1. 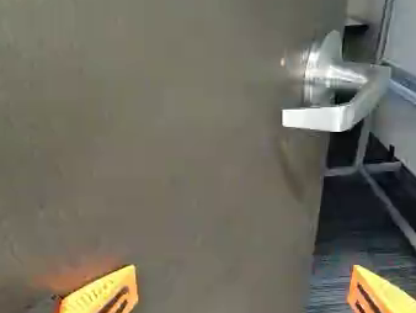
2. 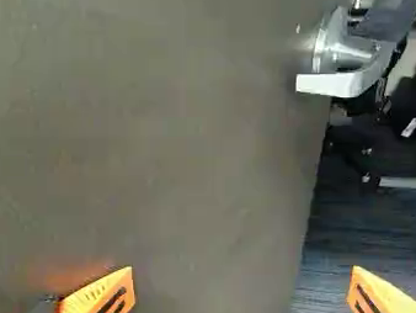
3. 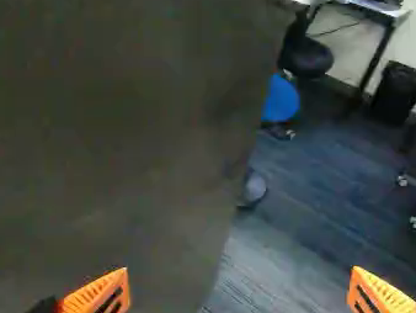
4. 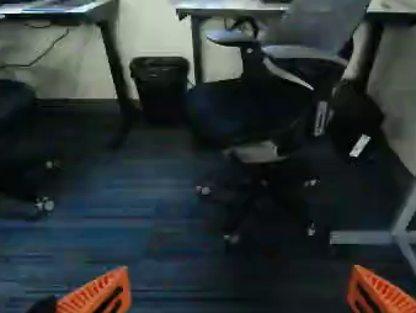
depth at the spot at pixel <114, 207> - 1.499 m
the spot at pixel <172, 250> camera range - 1.245 m
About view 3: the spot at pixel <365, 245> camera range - 1.353 m
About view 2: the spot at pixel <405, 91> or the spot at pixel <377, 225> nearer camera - the spot at pixel <377, 225>
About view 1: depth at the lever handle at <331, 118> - 0.273 m
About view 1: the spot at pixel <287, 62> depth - 0.298 m
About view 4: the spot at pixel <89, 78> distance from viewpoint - 2.379 m
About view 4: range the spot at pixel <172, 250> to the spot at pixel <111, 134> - 1.150 m
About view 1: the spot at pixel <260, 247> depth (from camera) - 0.348 m
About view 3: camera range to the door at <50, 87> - 0.181 m
